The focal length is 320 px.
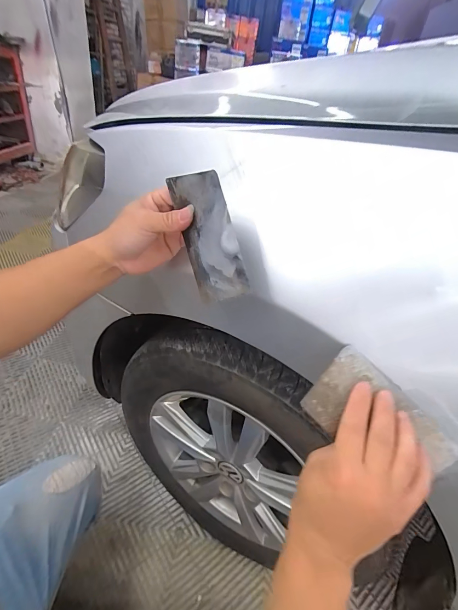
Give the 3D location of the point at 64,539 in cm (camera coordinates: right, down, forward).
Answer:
(-27.0, 38.6, 52.6)

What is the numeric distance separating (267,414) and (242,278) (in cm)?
23.7

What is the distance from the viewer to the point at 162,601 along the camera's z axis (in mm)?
646

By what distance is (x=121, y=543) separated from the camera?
71.9 centimetres

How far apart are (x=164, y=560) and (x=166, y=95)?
36.24 inches

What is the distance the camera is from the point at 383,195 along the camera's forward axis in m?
0.35

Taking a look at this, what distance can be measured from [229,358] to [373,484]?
10.23 inches

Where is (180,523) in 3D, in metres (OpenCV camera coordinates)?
(-0.116, 0.522, 0.764)

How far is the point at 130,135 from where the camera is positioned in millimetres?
463

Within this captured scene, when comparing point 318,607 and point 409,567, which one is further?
point 409,567

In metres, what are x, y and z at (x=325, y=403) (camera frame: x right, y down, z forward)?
(0.082, 0.084, 0.272)

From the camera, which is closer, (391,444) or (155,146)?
(391,444)

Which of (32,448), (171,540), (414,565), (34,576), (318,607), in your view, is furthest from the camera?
(32,448)

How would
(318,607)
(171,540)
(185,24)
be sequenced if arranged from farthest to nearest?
(185,24) → (171,540) → (318,607)

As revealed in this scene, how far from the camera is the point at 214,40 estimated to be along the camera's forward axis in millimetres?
2225

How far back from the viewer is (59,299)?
1.110ft

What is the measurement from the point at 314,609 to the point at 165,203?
1.213ft

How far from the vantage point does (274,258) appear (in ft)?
1.39

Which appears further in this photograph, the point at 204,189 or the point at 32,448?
the point at 32,448

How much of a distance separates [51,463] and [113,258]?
0.52m

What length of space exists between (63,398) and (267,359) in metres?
0.81

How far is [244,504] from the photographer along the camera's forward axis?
62.1cm

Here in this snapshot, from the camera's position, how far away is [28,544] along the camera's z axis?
47.4 centimetres
